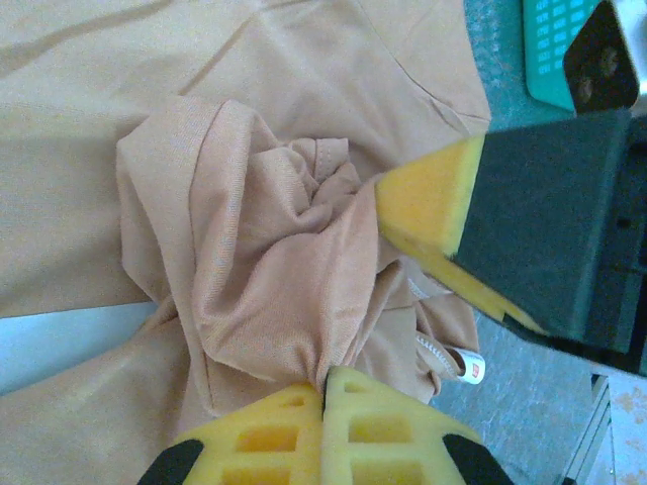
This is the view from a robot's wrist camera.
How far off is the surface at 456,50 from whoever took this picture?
roughly 273 millimeters
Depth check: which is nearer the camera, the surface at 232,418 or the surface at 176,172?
the surface at 232,418
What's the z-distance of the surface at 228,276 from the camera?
roughly 110 millimeters
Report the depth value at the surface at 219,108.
roughly 114 millimeters
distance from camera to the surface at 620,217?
roughly 101 millimeters
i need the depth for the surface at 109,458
roughly 121 millimeters
